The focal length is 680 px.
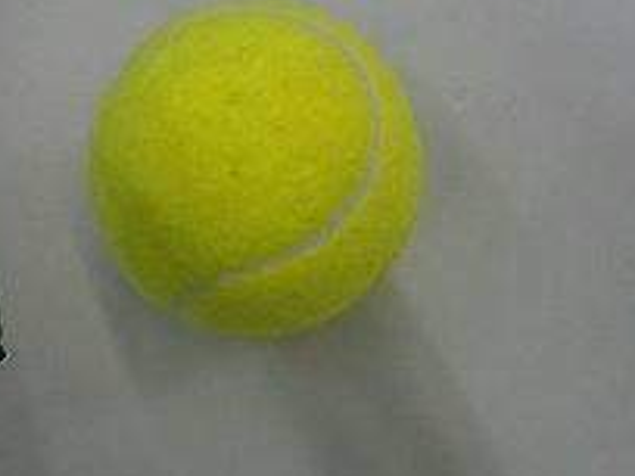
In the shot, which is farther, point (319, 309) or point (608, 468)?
point (608, 468)

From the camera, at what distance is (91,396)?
15.1 cm

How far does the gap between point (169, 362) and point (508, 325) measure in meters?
0.080

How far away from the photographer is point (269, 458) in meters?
0.149

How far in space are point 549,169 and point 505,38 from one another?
1.61 inches

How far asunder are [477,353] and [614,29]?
0.102 meters

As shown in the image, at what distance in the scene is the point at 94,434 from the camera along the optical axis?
0.148 meters

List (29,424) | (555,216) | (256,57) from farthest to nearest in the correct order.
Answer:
1. (555,216)
2. (29,424)
3. (256,57)

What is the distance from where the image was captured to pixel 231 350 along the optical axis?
0.156 metres

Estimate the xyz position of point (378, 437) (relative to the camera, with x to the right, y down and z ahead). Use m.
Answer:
(0.013, 0.044, 0.151)

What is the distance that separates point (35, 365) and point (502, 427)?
107 mm

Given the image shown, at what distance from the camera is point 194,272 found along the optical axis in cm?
11.4

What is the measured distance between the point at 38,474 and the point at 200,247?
74mm

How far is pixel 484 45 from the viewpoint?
189mm

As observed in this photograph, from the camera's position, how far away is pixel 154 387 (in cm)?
15.2

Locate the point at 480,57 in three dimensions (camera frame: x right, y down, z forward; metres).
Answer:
(0.045, -0.050, 0.187)

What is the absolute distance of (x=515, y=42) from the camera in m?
0.190

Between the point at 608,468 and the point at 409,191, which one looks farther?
the point at 608,468

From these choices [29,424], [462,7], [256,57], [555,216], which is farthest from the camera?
[462,7]

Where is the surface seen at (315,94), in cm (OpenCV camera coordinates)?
(0.0, -2.3, 11.0)

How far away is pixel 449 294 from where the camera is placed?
164 mm

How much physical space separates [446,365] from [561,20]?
0.105 m

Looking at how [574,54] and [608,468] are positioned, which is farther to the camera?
[574,54]
